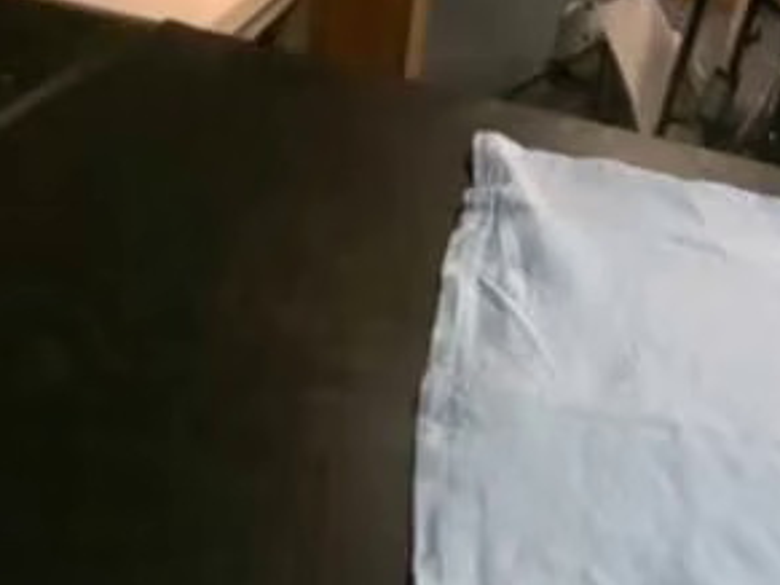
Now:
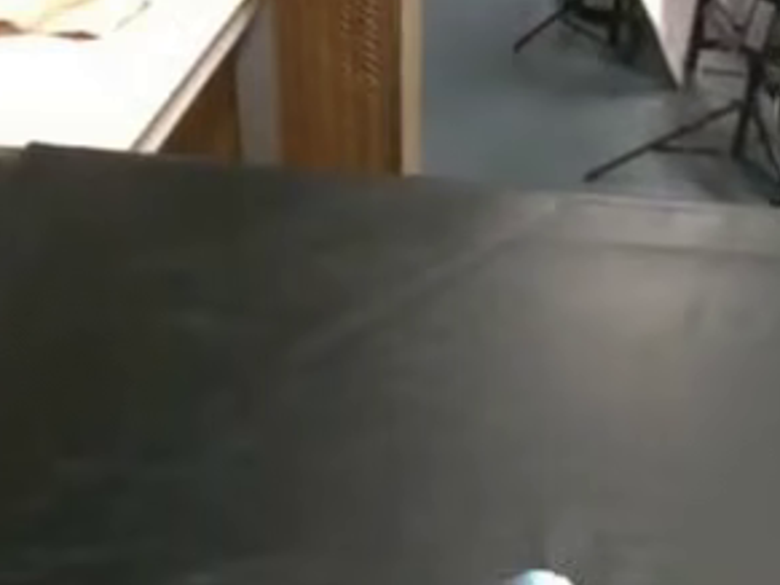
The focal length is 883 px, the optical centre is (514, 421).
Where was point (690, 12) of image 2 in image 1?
[663, 87]
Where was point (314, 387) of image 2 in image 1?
[344, 152]
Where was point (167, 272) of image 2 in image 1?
[257, 93]
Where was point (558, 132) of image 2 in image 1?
hidden
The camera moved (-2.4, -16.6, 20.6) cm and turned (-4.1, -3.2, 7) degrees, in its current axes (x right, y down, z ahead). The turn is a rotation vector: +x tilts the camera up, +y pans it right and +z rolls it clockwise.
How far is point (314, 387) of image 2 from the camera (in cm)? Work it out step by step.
In image 1: (344, 152)
Lens distortion: small
Corrected for the turn = (344, 152) rotated by (4.1, 3.2, -7) degrees = (355, 105)
Disparity in y = 105 - 387 = -282 px
Pixels from centre = 105 - 421 = -316 px
Depth = (focal length * move down - pixels from centre * move ahead) / disparity = (883 * (-16.6) - (-316) * 20.6) / (-282) = (-14657.8 - (-6509.6)) / (-282) = -8148.2 / (-282) = 28.9 cm
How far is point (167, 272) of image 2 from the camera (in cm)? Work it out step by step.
In image 1: (257, 93)
Lens distortion: small
Corrected for the turn = (257, 93) rotated by (4.1, 3.2, -7) degrees = (261, 57)
Disparity in y = 57 - 272 = -215 px
Pixels from centre = 57 - 421 = -364 px
Depth = (focal length * move down - pixels from centre * move ahead) / disparity = (883 * (-16.6) - (-364) * 20.6) / (-215) = (-14657.8 - (-7498.4)) / (-215) = -7159.4 / (-215) = 33.3 cm
